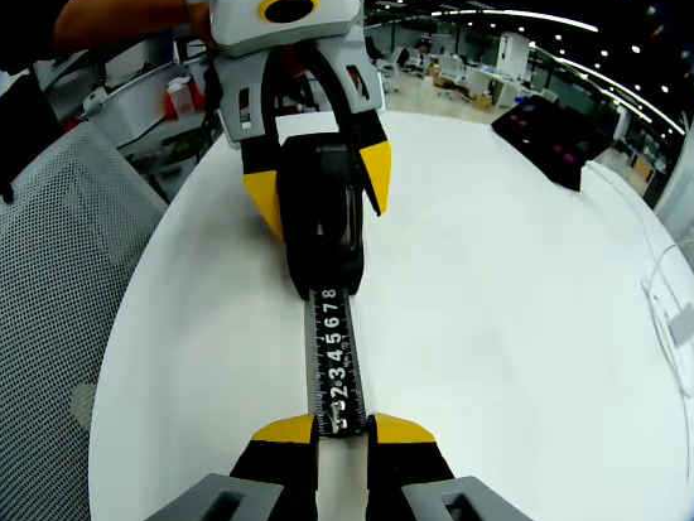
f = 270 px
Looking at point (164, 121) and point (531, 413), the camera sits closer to point (531, 413).
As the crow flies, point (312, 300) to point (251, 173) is 9 centimeters.
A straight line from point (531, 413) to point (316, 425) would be 13 centimeters long.
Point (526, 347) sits 15 centimeters from the camera.
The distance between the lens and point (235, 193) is 26 centimeters.
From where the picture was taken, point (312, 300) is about 16 centimeters away.
